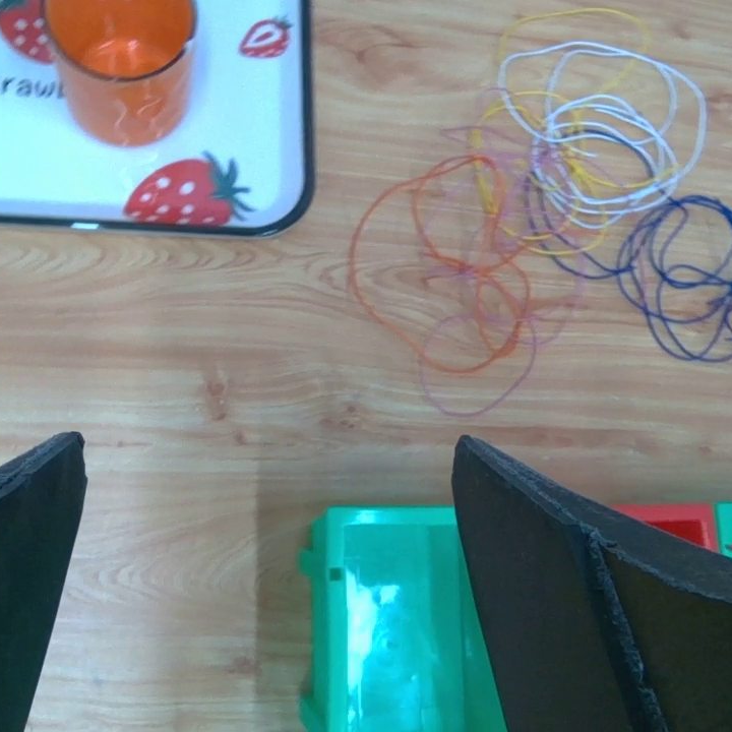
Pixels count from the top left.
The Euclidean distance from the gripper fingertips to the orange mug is 38.4cm.
